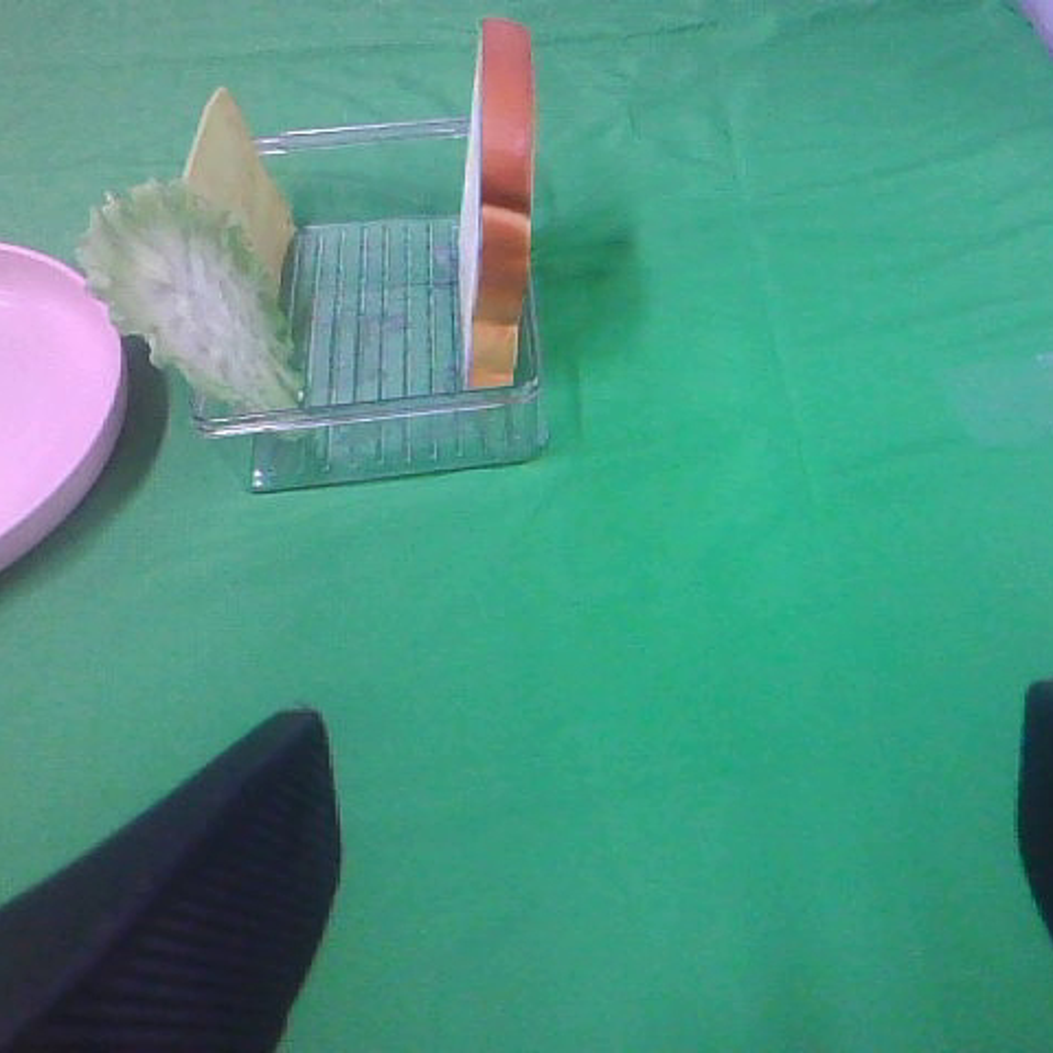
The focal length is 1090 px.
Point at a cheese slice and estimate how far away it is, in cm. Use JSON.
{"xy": [227, 174], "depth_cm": 49.1}
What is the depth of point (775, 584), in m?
0.420
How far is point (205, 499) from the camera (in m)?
0.448
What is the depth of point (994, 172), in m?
0.586
